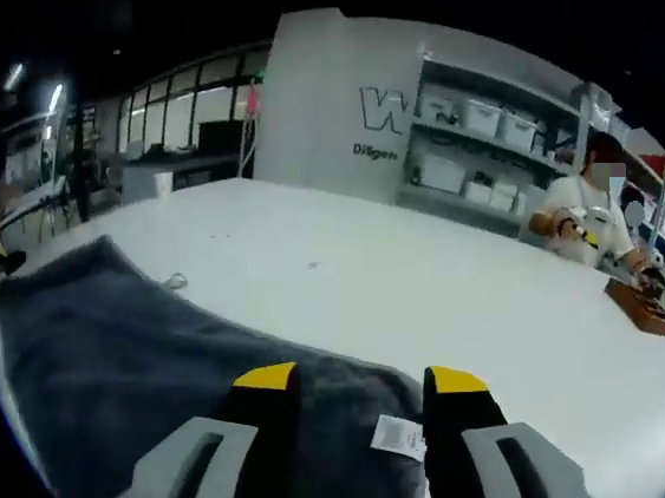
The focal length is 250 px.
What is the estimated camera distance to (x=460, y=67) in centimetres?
149.3

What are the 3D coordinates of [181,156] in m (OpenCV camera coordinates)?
(-1.674, -1.010, 2.243)

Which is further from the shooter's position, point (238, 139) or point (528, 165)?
point (238, 139)

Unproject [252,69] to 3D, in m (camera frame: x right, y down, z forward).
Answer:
(-1.279, -2.728, 2.935)

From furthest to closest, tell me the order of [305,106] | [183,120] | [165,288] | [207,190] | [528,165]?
[183,120] > [305,106] > [528,165] > [207,190] > [165,288]

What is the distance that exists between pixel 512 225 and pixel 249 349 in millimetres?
2496

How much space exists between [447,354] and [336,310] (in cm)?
15.3

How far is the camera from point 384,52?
81.42 inches

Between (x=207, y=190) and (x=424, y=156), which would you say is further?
(x=424, y=156)

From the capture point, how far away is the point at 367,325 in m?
0.303

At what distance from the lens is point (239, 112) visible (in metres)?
3.273

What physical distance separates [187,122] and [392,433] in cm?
514.7

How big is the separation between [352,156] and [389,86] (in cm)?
89.4

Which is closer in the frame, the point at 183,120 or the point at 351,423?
the point at 351,423

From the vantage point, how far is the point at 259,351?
0.238 m

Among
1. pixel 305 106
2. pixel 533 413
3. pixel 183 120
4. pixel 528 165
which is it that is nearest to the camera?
pixel 533 413

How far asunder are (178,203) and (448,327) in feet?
2.604

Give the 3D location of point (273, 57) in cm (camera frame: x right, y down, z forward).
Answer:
(-81.2, -245.6, 244.7)

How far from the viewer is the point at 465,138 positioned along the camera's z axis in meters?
2.082

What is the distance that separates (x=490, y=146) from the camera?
77.68 inches

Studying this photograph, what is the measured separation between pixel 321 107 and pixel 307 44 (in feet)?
3.066

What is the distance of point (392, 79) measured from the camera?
7.081 ft

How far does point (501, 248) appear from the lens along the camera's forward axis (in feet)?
2.152
